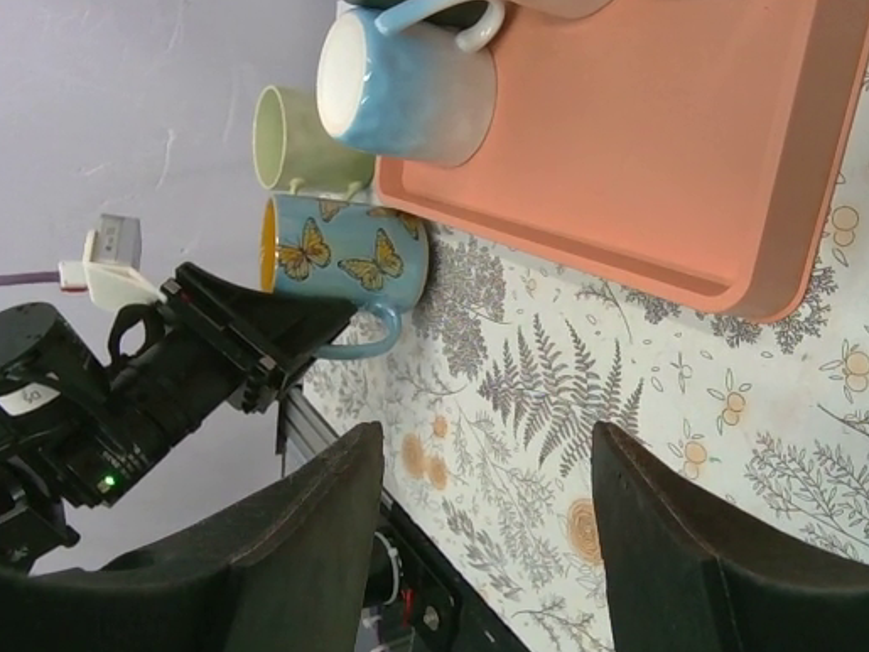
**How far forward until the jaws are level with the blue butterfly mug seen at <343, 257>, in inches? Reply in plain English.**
The along-axis distance from the fingertips to the blue butterfly mug seen at <343, 257> works out to 10.7 inches.

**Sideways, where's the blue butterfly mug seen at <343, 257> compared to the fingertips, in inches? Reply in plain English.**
Lining my fingers up with the blue butterfly mug seen at <343, 257> takes a sideways move of 4.1 inches to the left.

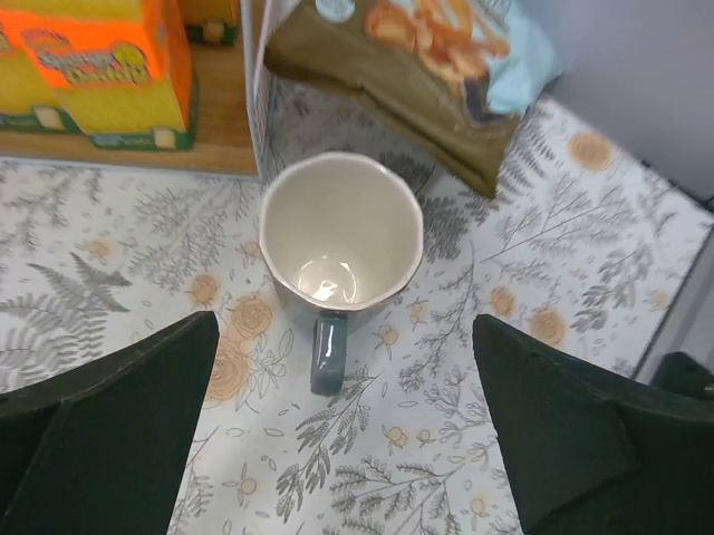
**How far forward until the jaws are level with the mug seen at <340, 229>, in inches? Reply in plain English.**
The along-axis distance from the fingertips to the mug seen at <340, 229> works out to 4.3 inches.

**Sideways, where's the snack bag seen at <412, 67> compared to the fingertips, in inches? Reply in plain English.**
Lining my fingers up with the snack bag seen at <412, 67> takes a sideways move of 1.6 inches to the right.

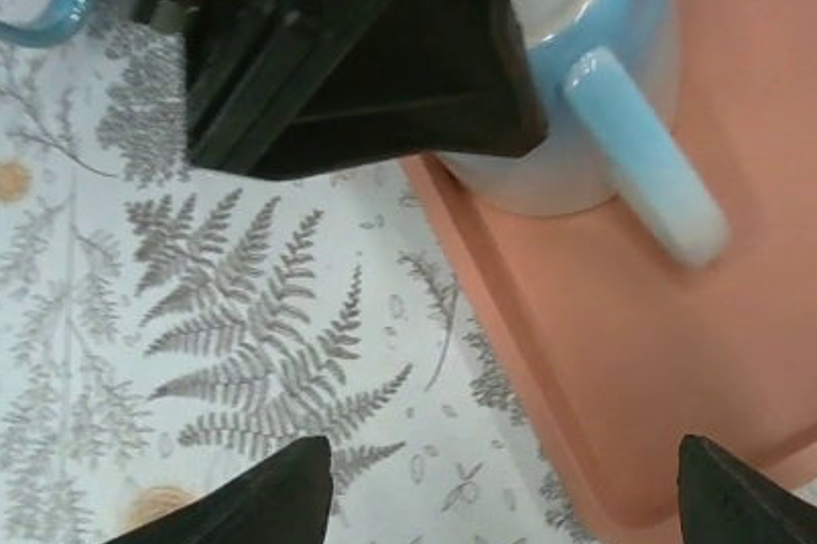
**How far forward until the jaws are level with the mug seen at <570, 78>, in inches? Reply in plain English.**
The along-axis distance from the fingertips to the mug seen at <570, 78> works out to 3.3 inches.

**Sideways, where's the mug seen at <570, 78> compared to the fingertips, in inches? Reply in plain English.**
Lining my fingers up with the mug seen at <570, 78> takes a sideways move of 0.6 inches to the right.

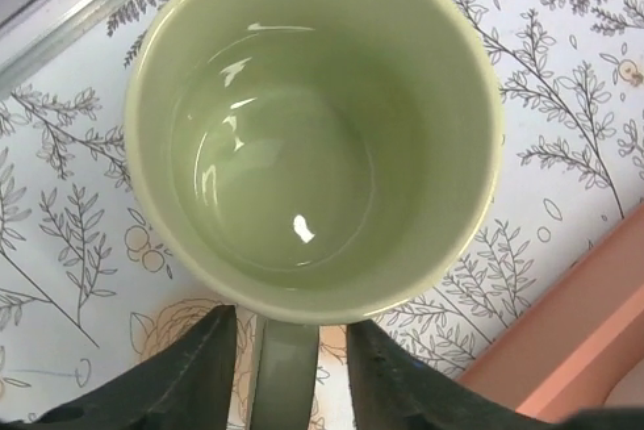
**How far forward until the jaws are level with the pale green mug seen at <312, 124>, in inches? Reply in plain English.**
The along-axis distance from the fingertips to the pale green mug seen at <312, 124> works out to 2.7 inches.

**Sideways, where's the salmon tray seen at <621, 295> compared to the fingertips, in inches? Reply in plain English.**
Lining my fingers up with the salmon tray seen at <621, 295> takes a sideways move of 4.7 inches to the right.

